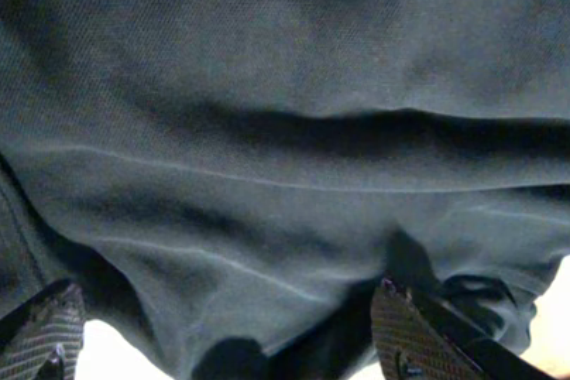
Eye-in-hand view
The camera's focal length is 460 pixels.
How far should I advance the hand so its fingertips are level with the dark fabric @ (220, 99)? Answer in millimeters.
Around 69 millimeters to go.

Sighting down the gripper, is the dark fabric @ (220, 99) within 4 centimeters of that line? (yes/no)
Yes

